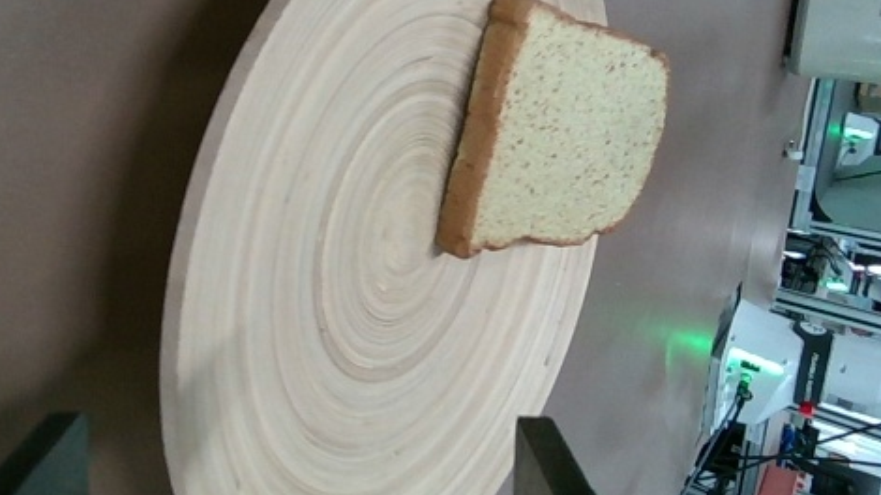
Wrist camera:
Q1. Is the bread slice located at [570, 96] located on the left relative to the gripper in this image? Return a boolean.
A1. false

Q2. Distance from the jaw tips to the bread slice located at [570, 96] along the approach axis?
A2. 18.1 cm

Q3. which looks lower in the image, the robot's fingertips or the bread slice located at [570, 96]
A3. the robot's fingertips

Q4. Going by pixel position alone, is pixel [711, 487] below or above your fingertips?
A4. below

